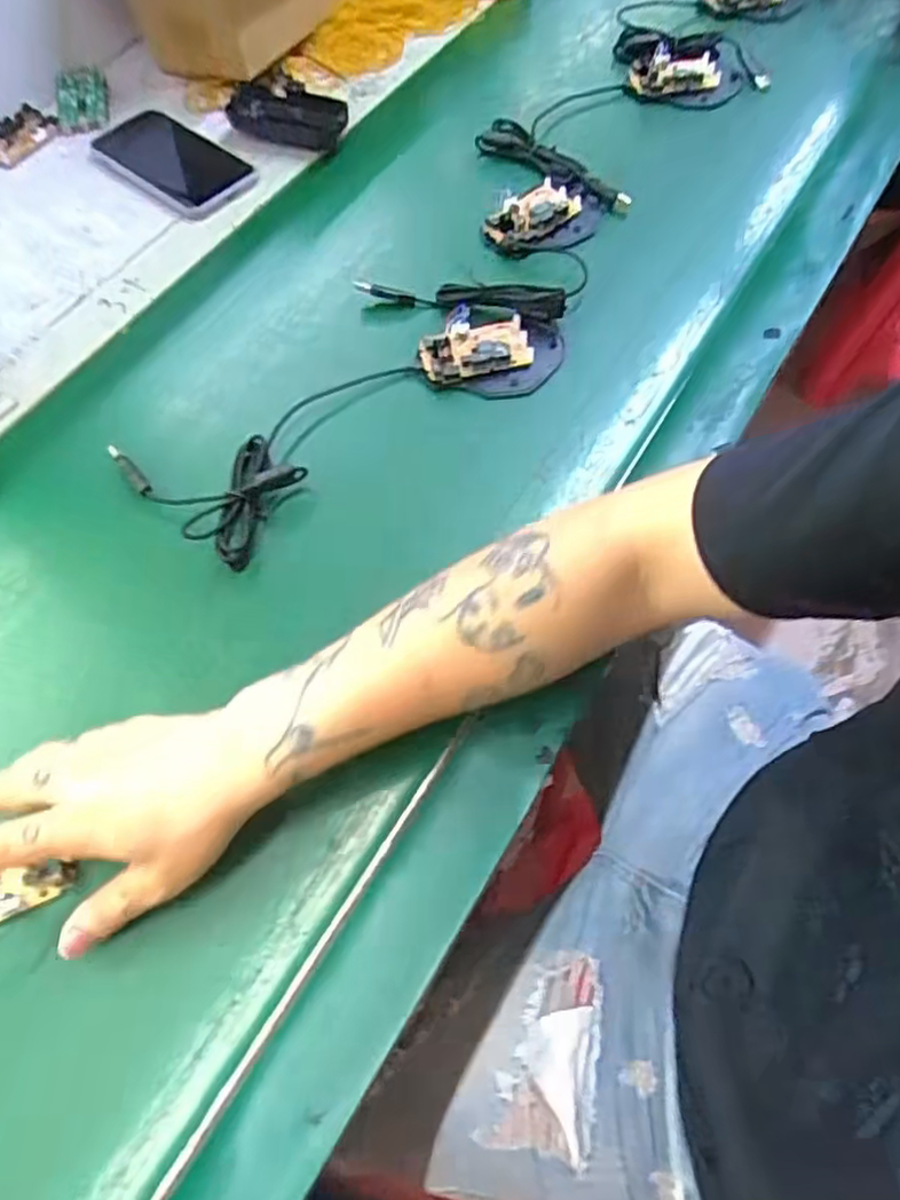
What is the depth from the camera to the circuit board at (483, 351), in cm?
55.3
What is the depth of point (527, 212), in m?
0.613
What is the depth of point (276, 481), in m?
0.512
